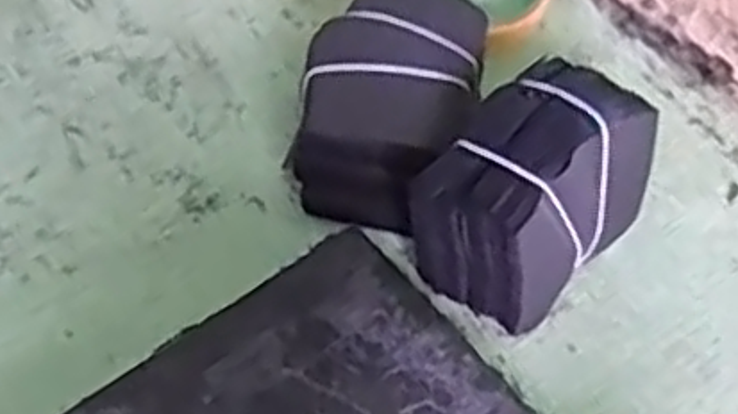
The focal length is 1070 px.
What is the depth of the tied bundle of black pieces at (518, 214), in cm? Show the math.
Endpoints: (621, 86), (442, 296)
Real size ~ 12.2 cm
Apparent size = sqrt((621 - 442)**2 + (296 - 86)**2) = 276 px
Depth = focal length * real size / apparent size = 1070 * 12.2 / 276 = 47.3 cm
